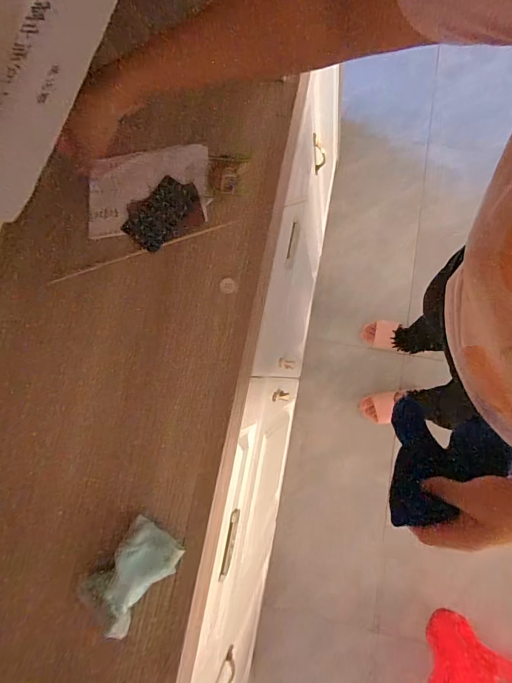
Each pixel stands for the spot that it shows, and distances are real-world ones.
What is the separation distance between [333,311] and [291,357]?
31.7cm

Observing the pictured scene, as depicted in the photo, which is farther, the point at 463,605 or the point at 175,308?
the point at 463,605

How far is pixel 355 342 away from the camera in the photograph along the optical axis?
1427 mm

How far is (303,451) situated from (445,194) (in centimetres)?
111.5

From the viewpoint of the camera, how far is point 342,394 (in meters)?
1.42

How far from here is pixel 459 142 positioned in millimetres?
1301

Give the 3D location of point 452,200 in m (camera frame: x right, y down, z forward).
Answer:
(0.787, -0.572, 1.390)

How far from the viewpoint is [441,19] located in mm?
202

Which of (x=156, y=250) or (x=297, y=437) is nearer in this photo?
(x=156, y=250)

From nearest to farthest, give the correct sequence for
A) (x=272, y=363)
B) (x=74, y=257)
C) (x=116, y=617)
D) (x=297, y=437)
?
(x=116, y=617), (x=74, y=257), (x=272, y=363), (x=297, y=437)

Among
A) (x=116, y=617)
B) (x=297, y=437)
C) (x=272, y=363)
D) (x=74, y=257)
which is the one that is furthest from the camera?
(x=297, y=437)

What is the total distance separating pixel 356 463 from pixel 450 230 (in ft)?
3.14

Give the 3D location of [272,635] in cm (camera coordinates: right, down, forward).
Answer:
(7.0, 91.6, 139.2)

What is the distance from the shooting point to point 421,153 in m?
1.34

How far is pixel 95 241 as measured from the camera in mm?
471

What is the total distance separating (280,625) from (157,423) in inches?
49.35

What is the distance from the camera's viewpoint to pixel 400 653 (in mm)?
1345

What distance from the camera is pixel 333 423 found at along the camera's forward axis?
4.587ft

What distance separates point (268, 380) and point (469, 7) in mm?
1087

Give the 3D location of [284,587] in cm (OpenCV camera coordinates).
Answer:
(11.1, 80.2, 143.2)

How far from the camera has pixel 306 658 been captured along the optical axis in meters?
1.39

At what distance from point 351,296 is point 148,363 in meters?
1.10

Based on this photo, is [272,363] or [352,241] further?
[352,241]
